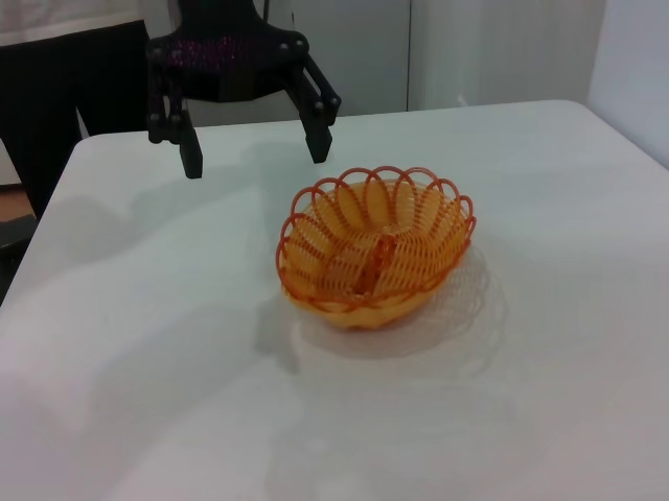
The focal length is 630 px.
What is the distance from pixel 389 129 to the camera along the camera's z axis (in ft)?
2.478

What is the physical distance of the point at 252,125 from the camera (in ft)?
2.494

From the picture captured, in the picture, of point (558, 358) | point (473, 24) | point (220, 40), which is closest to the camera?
point (220, 40)

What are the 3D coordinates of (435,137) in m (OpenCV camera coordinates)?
(0.109, -0.134, 0.739)

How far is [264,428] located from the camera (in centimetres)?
38.6

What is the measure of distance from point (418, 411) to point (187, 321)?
18.2cm

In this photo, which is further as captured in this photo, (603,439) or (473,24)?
(473,24)

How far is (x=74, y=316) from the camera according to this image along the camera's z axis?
0.470 metres

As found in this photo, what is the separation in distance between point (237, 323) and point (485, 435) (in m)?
0.191

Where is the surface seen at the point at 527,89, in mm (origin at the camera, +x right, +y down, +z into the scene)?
(286, -252, 985)

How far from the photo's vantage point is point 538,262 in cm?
53.2

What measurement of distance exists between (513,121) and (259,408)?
52.8cm

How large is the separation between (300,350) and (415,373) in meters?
0.081

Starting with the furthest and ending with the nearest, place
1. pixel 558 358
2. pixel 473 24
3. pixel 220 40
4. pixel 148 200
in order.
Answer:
1. pixel 473 24
2. pixel 148 200
3. pixel 558 358
4. pixel 220 40

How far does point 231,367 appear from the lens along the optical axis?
42.8 cm

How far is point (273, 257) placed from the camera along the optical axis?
535 millimetres

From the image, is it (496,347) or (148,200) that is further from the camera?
(148,200)

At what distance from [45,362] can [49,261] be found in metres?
0.126

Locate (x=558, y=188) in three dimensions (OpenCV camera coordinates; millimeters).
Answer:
(217, -64, 638)

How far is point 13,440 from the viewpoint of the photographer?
0.377 metres

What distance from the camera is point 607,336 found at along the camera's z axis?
1.502ft

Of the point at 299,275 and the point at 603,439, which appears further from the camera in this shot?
the point at 299,275

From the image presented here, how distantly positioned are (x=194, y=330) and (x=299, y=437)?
125 mm
